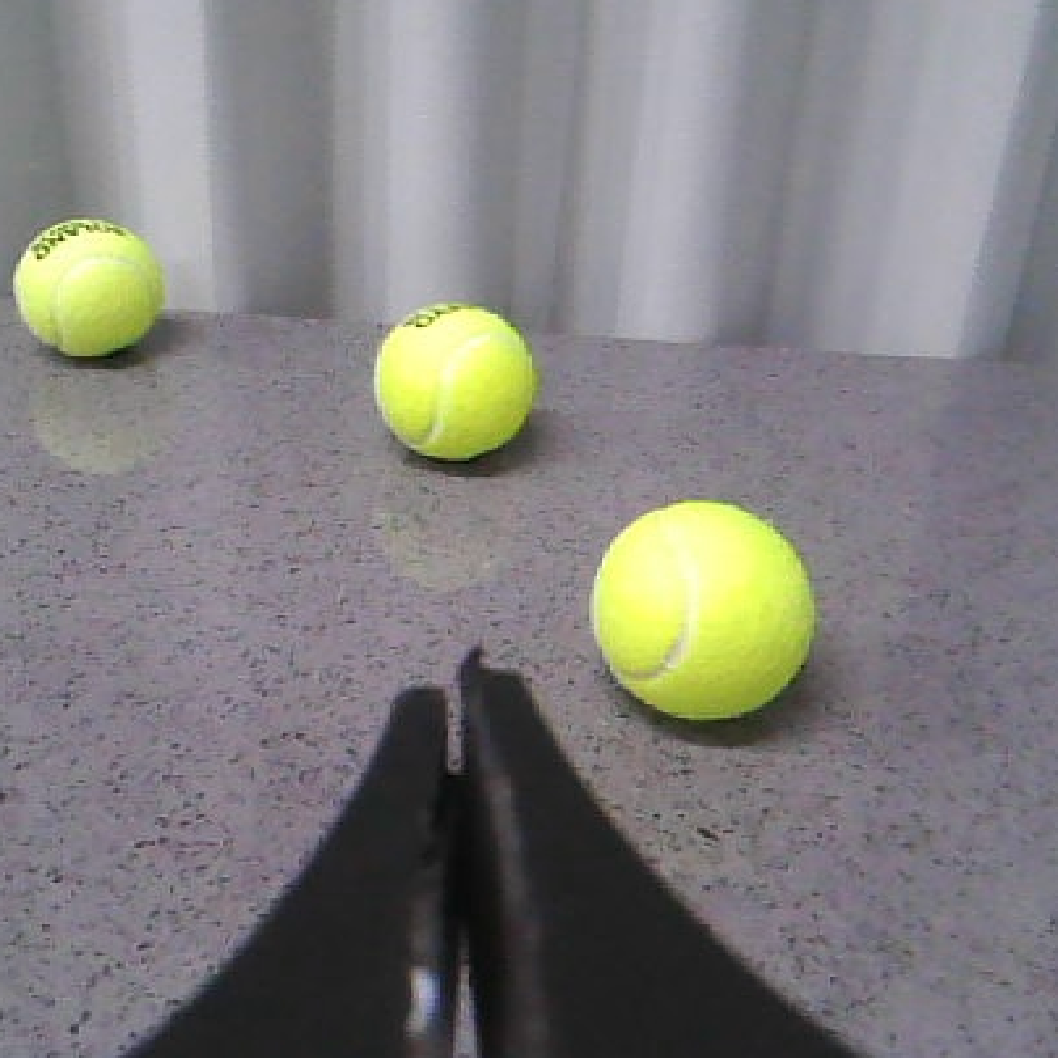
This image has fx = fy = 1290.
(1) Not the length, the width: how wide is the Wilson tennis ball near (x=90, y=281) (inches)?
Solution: About 2.7 inches, judging by the image.
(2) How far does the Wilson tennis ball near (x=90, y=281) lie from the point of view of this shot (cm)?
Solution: It's roughly 60.3 centimetres from the lens.
